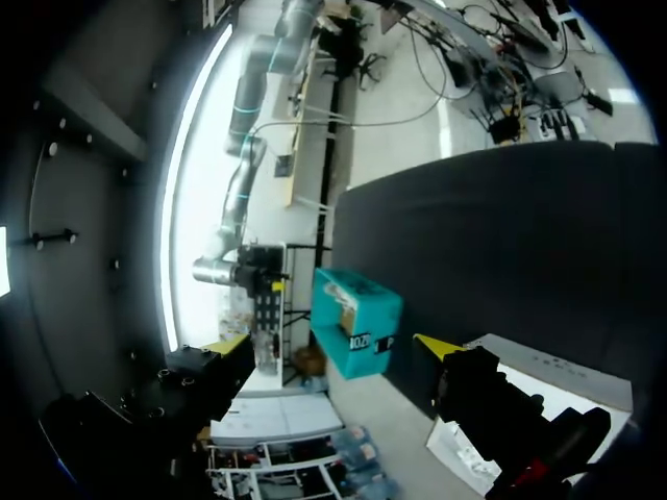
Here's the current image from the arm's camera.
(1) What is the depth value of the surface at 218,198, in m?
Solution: 2.87
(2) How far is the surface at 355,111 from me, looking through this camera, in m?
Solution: 2.72
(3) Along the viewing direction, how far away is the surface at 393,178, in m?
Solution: 0.71
